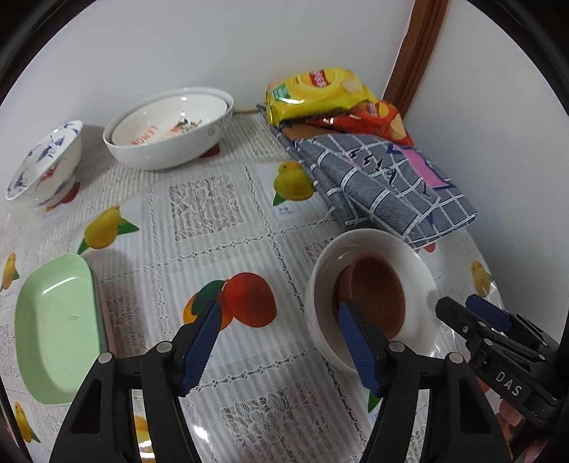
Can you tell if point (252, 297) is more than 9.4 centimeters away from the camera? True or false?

true

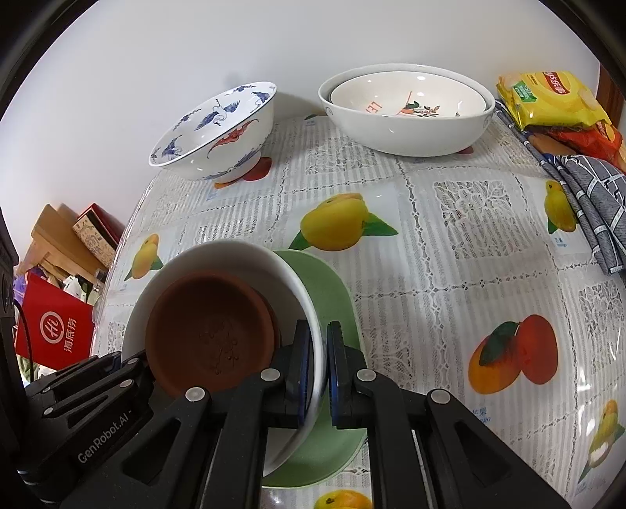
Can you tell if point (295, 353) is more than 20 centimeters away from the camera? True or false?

false

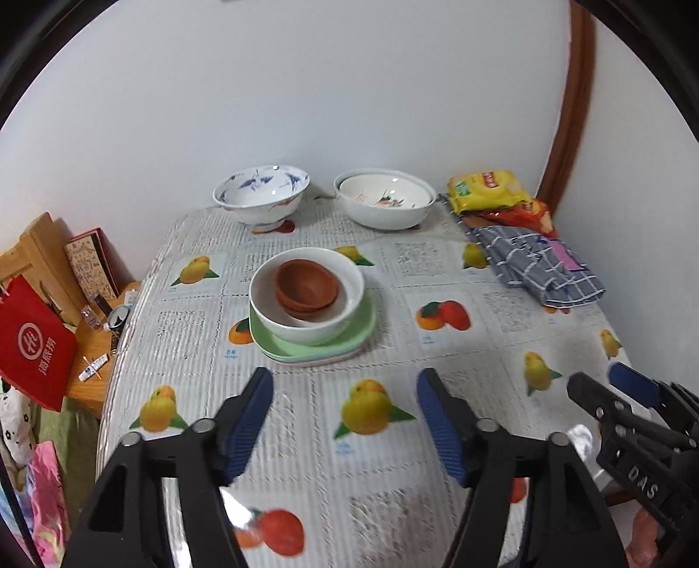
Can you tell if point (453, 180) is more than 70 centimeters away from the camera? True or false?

false

